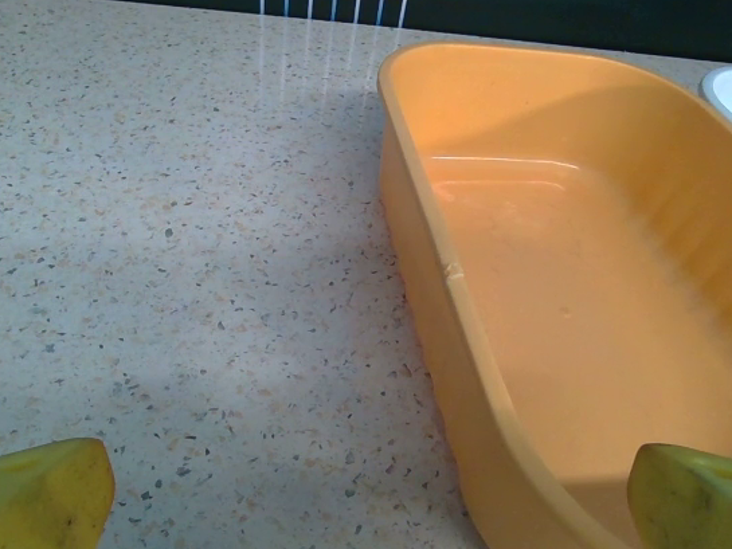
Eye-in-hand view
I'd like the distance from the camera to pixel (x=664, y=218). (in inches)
Approximately 10.4 inches.
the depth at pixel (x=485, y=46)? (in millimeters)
About 257 millimeters.
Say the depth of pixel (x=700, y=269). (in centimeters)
It's roughly 24.5 centimeters from the lens.
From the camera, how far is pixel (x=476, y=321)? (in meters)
It's about 0.136 meters away.
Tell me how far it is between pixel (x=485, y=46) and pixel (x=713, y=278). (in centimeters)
Around 15.3 centimeters, point to point.
